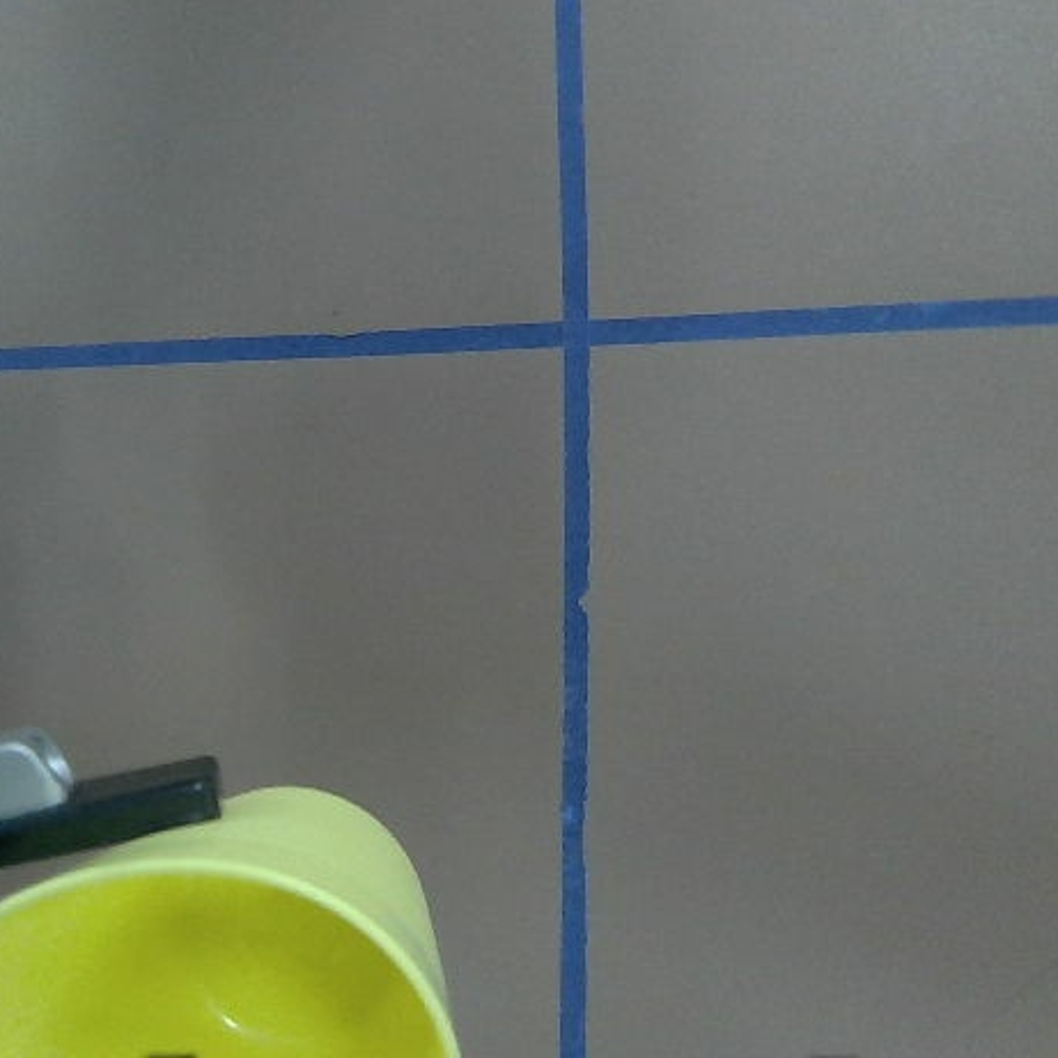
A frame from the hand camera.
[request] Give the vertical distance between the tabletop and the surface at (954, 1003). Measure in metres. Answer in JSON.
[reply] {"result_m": 0.000}
